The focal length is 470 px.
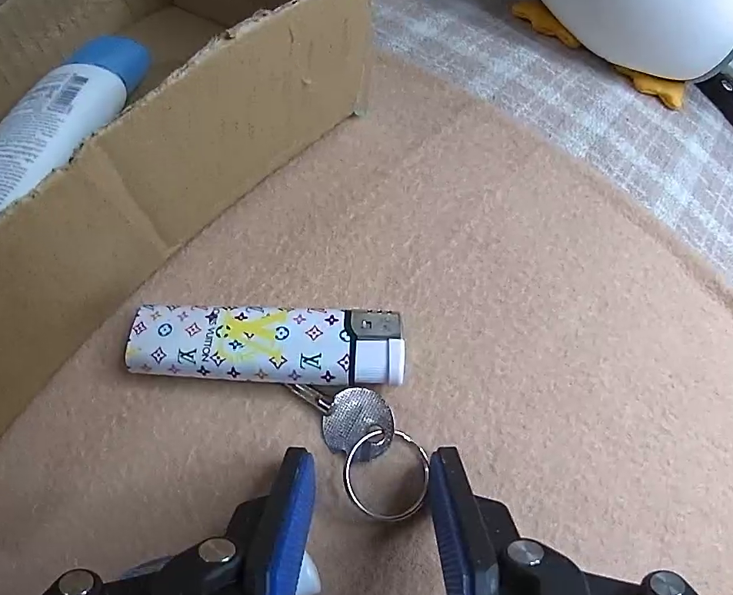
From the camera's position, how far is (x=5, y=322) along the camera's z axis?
0.327 feet

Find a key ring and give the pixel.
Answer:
(388, 483)

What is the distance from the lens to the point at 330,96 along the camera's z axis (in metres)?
0.157

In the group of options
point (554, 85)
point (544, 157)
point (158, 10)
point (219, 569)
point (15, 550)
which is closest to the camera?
point (219, 569)

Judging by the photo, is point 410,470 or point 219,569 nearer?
point 219,569

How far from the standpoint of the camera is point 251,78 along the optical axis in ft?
0.395

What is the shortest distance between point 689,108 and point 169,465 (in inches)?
11.46

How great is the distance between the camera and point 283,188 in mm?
166

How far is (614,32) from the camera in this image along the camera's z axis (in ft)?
0.594

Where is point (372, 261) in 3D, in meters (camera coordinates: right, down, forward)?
(0.002, -0.011, 0.153)

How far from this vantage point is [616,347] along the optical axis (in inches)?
5.53

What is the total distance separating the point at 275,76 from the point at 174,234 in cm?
5.8

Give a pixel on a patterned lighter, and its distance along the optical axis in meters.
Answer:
(264,344), 0.128 meters

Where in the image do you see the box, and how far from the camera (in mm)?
(76, 191), 97 mm

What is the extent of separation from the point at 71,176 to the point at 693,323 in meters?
0.197

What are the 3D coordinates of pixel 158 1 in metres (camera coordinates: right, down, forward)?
(-0.118, -0.173, 0.217)

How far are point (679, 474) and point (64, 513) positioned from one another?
196 millimetres

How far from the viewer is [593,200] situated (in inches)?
6.51

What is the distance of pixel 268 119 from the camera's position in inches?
5.52

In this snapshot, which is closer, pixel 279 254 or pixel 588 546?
pixel 588 546
